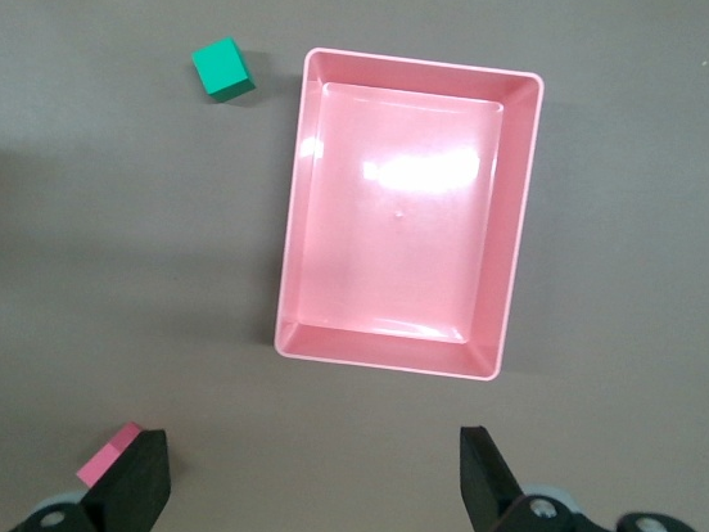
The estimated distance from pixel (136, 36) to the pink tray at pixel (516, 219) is 49.1 centimeters.
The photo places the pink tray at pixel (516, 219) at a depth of 52.2 centimeters.
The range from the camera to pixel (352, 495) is 65.9 centimeters.
